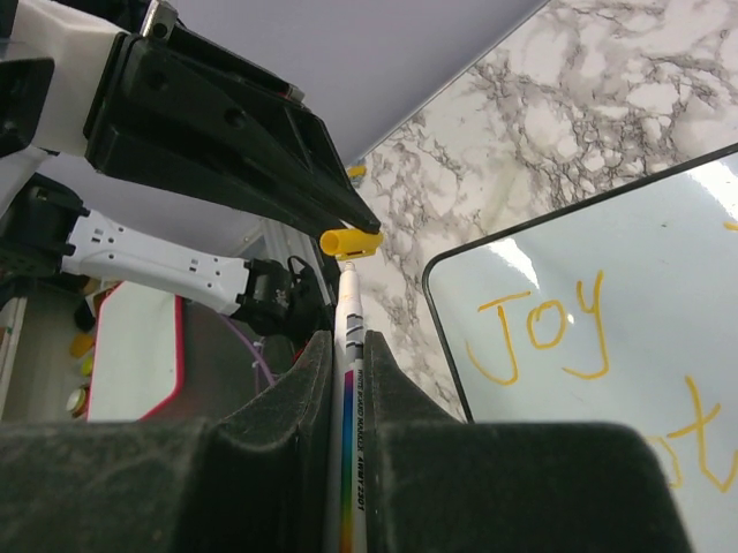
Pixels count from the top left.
<question>What is the distance between the camera and point (112, 252)? In m, please. Number only.</question>
<answer>0.493</answer>
<question>Work out how far point (452, 153) is from the camera's viewpoint. In m, please. Number only.</question>
<answer>0.666</answer>
<question>Guess how far point (315, 402) is from the lens. In m, please. Number only.</question>
<answer>0.091</answer>
<question>Can you tell if point (535, 42) is closer to the camera than point (74, 330)?</question>
<answer>Yes</answer>
<question>Is point (67, 222) less than 0.25 metres away from where the picture was taken?</question>
<answer>No</answer>
<question>Need depth of point (581, 207) from the camera. In m, please. Number only.</question>
<answer>0.327</answer>
